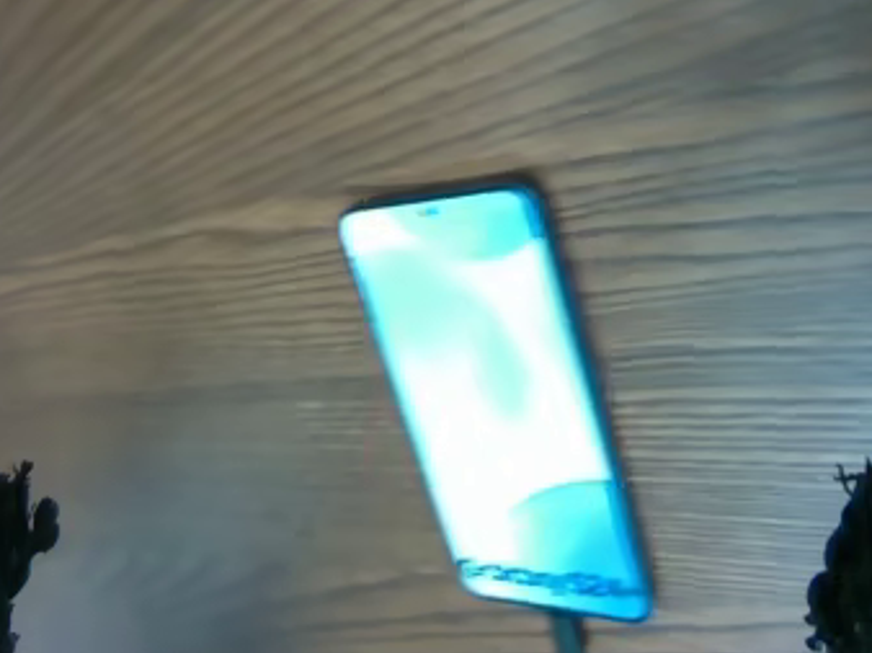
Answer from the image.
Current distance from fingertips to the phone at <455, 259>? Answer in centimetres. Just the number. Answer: 17.1
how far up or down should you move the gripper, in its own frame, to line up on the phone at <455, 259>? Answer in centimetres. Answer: down by 5.4
